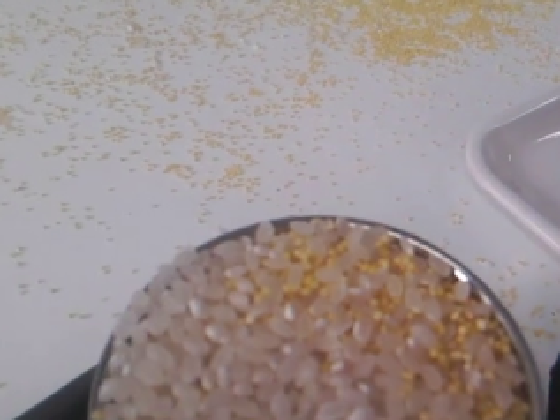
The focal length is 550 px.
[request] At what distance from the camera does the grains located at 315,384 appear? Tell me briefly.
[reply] About 8.3cm.
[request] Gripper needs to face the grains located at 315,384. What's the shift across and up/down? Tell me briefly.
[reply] Translate 0.5cm left and 2.3cm up.
